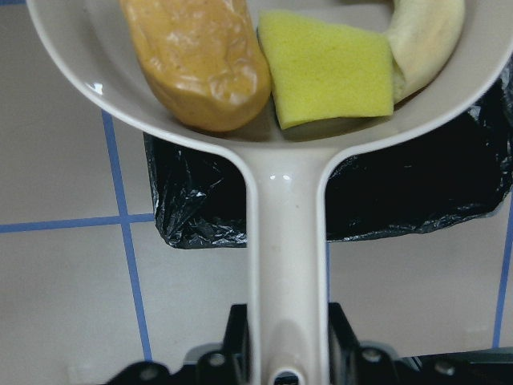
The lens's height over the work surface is 407 mm.
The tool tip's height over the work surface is 269 mm.
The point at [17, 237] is 0 mm above the work surface.
